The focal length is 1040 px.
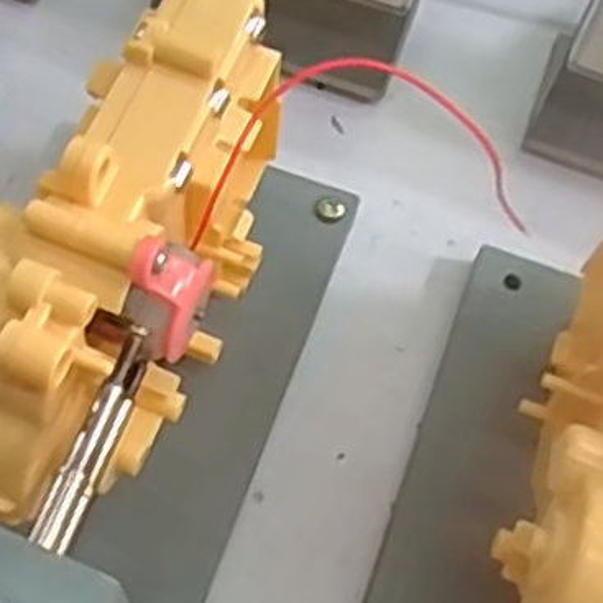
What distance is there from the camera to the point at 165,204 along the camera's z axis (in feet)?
0.568

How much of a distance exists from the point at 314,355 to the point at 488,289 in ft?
0.139

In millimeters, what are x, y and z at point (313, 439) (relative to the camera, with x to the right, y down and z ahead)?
(2, 30, 236)

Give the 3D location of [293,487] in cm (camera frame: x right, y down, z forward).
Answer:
(-0.2, 4.0, 23.2)

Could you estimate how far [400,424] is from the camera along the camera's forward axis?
23.9cm

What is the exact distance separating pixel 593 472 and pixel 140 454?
7.2 cm

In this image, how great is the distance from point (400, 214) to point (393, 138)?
0.022m

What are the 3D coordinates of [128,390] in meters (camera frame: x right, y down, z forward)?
(-0.028, 0.015, 0.171)

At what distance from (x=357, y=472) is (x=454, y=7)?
0.132 metres

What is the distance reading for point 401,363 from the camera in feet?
0.799

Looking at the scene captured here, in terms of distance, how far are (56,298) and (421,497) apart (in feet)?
0.338

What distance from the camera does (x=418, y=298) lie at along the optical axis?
0.252m

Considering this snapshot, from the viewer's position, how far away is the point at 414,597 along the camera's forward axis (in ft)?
0.715

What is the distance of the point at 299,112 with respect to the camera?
0.867 ft

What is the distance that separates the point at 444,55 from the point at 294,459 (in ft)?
0.390

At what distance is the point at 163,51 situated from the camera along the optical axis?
0.581 ft

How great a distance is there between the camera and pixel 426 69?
28.1 cm

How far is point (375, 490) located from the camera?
234mm
